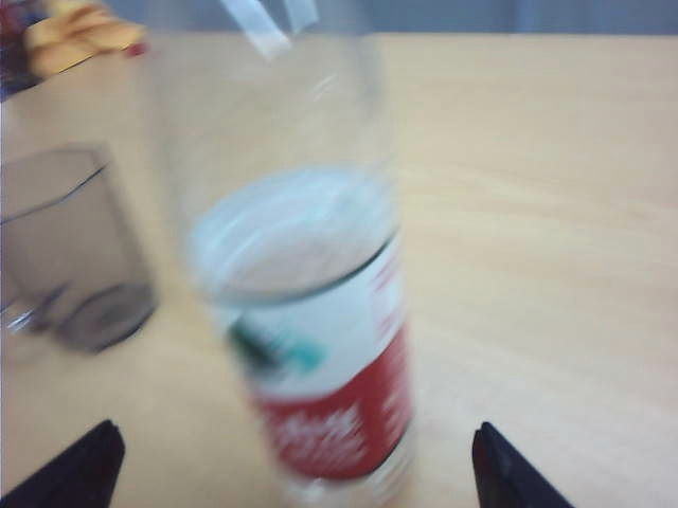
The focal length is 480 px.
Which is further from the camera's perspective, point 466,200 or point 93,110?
point 93,110

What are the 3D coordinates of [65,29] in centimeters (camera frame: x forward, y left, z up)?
(87.8, 51.0, 40.7)

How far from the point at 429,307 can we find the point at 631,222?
0.150 meters

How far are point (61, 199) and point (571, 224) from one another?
30.3 centimetres

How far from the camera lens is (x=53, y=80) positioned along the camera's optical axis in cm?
83.0

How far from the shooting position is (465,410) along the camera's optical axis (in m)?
0.229

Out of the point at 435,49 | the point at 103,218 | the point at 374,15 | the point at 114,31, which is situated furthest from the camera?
the point at 374,15

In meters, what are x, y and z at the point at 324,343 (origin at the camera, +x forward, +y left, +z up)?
(0.128, 0.005, -0.024)

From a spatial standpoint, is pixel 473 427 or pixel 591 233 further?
pixel 591 233

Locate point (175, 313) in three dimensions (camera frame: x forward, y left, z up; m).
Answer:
(0.313, 0.110, -0.040)

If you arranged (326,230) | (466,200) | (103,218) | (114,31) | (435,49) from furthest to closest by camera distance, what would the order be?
(114,31) → (435,49) → (466,200) → (103,218) → (326,230)

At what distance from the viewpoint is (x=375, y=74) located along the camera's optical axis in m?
0.606

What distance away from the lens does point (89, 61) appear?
2.943ft

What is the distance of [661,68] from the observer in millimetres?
495

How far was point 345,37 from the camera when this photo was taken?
755 millimetres

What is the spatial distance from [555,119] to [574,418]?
1.023ft

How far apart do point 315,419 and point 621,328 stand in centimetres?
18.6

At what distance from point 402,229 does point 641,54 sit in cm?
39.4

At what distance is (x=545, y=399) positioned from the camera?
227mm

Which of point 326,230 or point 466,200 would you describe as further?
point 466,200

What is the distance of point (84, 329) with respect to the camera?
0.282 meters

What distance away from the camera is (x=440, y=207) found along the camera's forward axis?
14.23 inches

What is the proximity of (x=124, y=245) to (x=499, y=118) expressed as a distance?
0.352m
